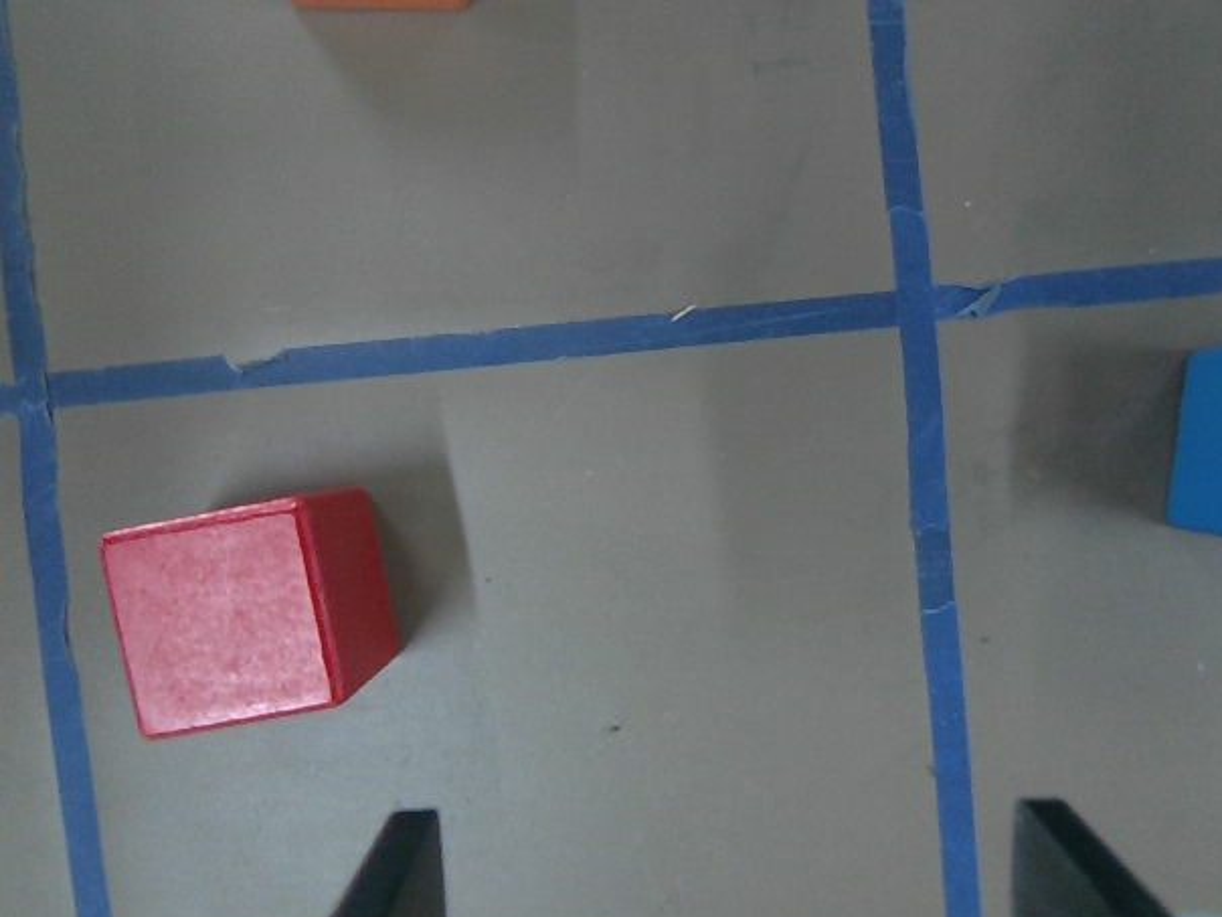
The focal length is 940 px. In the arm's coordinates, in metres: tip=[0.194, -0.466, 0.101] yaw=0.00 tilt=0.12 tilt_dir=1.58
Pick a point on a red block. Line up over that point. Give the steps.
Red block: pixel (249, 608)
Spot straight below the gripper: (696, 697)
Error right in the image ~ -0.103 m
Error up in the image ~ 0.033 m
Image right, in the arm's axes = (cos(yaw), sin(yaw)) = (cos(0.00), sin(0.00)) = (1.000, 0.000)
Image up, in the arm's axes = (-sin(yaw), cos(yaw)) = (0.000, 1.000)
Move = error right * image right + error up * image up = -0.103 * (1.000, 0.000) + 0.033 * (0.000, 1.000) = (-0.103, 0.033) m
New position = tip + move = (0.194, -0.466) + (-0.103, 0.033) = (0.091, -0.433) m
Length of the move = sqrt((-0.103)**2 + 0.033**2) = 0.108 m
Lined up to begin with (within 0.02 m)? 0.108 >= 0.02, so no
